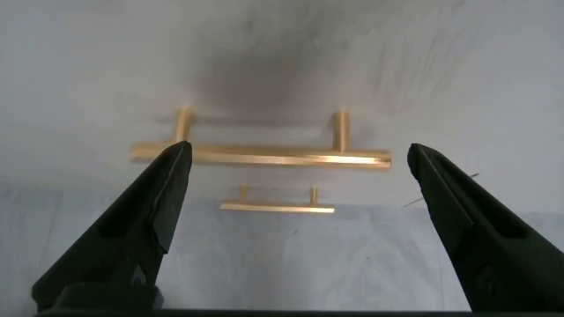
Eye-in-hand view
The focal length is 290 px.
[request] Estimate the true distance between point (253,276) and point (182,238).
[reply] 155mm
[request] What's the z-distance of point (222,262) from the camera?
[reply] 551mm
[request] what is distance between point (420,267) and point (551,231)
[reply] 262mm
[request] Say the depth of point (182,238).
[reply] 562mm
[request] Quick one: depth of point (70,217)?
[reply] 586mm
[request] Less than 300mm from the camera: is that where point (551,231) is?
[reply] nope
